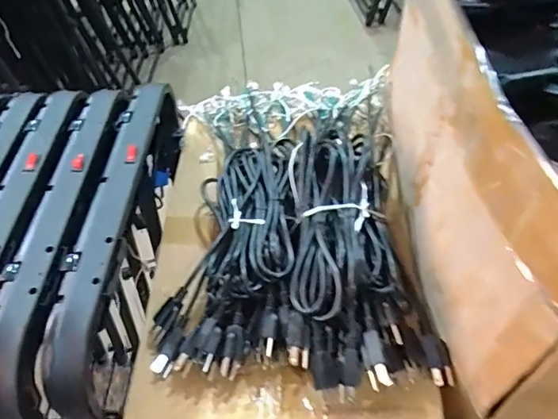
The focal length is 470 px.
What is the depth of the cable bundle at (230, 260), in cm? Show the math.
Edges: (288, 140), (205, 372)
Real size ~ 31.5 cm
Apparent size = sqrt((288 - 205)**2 + (372 - 140)**2) = 246 px
Distance from the camera = focal length * real size / apparent size = 470 * 31.5 / 246 = 60.2 cm
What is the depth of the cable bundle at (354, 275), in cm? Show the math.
Edges: (303, 133), (389, 386)
Real size ~ 32.6 cm
Apparent size = sqrt((389 - 303)**2 + (386 - 133)**2) = 267 px
Distance from the camera = focal length * real size / apparent size = 470 * 32.6 / 267 = 57.4 cm
